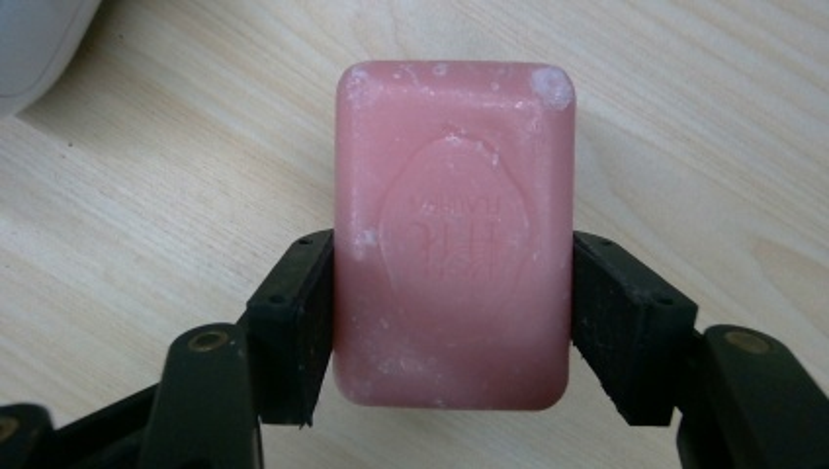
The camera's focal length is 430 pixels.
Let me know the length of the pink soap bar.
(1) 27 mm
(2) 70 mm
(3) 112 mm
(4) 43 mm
2
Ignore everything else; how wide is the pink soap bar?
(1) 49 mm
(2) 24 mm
1
